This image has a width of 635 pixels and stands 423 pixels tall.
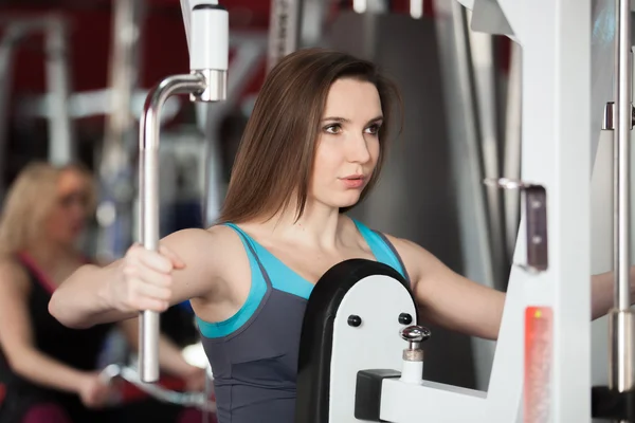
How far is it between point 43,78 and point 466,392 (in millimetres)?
6485

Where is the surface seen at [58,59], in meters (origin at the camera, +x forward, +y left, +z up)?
(5.82, 1.55, 0.91)

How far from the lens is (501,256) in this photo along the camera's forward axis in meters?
2.62

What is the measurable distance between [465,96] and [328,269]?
1.13 meters

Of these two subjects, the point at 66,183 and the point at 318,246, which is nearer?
the point at 318,246

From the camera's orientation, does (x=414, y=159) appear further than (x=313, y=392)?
Yes

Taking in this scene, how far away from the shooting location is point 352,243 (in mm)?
1772

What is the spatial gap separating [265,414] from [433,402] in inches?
11.9

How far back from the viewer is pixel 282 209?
5.48ft

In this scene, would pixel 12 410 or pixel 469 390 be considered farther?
pixel 12 410

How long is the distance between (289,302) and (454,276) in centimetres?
39

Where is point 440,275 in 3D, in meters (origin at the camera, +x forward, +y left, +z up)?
(1.81, -0.23, -0.12)

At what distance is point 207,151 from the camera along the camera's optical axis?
3.30m

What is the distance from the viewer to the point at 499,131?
2734mm

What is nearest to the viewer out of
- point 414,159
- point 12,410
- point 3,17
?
point 414,159

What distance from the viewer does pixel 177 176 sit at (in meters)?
6.18

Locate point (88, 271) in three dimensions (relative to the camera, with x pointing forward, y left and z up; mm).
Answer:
(1449, 342, -89)

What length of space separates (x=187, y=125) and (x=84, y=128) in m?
1.08

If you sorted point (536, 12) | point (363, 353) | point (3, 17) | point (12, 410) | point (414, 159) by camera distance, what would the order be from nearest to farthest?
1. point (536, 12)
2. point (363, 353)
3. point (414, 159)
4. point (12, 410)
5. point (3, 17)

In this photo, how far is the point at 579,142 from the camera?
4.12 ft

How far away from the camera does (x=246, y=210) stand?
5.49 ft

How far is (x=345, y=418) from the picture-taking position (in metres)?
1.51

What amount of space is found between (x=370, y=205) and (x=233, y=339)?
91cm
